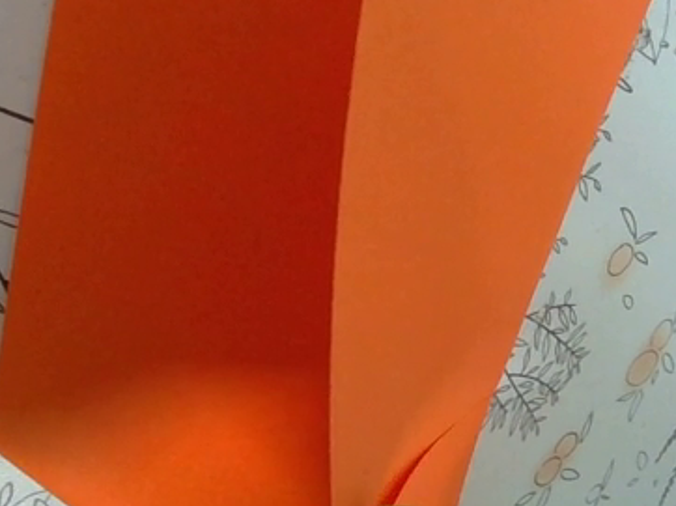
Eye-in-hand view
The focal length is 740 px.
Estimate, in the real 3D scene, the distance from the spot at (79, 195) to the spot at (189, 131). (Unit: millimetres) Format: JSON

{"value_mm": 15}

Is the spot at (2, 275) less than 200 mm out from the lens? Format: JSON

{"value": true}

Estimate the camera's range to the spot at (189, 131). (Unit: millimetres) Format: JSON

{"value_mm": 88}

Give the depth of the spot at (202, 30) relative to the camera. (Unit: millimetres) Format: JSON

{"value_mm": 84}

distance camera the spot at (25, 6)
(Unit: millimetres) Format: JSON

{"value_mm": 77}

